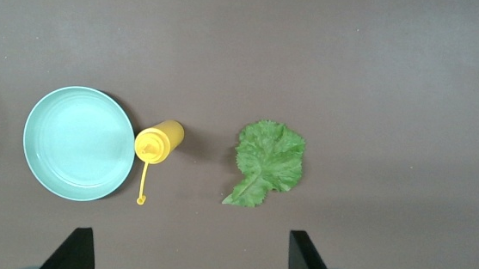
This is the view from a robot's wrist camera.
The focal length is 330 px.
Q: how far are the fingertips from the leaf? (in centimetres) Approximately 40.4 centimeters
